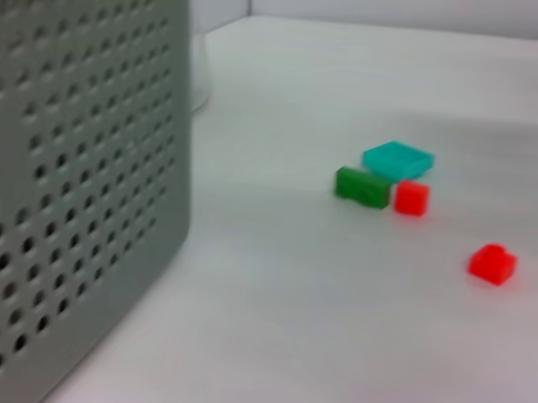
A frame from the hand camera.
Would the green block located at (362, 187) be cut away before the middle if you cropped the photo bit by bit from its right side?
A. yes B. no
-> A
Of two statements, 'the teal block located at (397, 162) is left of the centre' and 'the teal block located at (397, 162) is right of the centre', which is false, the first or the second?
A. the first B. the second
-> A
